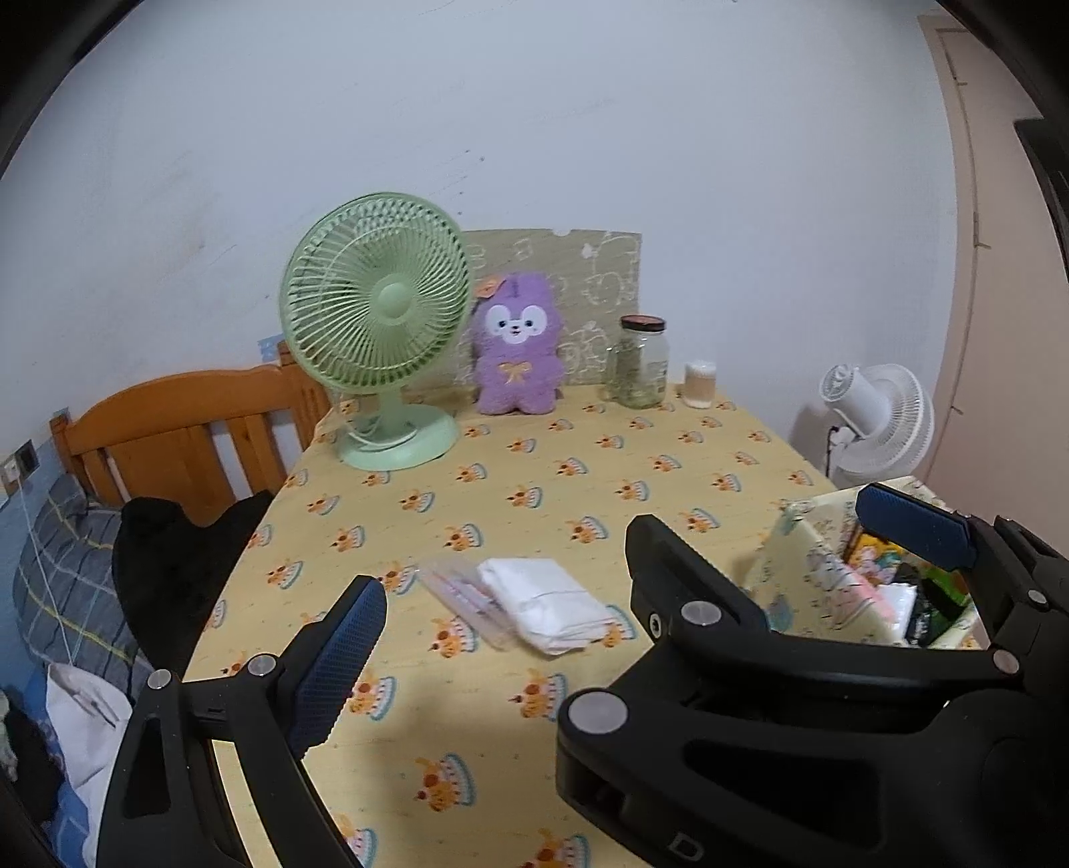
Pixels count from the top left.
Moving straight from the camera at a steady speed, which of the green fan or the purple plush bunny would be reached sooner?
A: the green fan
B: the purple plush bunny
A
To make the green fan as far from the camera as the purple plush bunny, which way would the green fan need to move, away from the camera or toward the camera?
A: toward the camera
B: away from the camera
B
